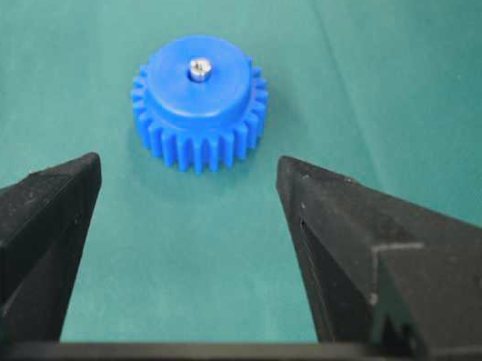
More than 5cm wide: is that true of the gear at (x=199, y=104)? Answer yes or no.

Yes.

I'd like the distance from the camera to the gear at (x=199, y=104). In centimeters, please.

Maybe 31.9cm.

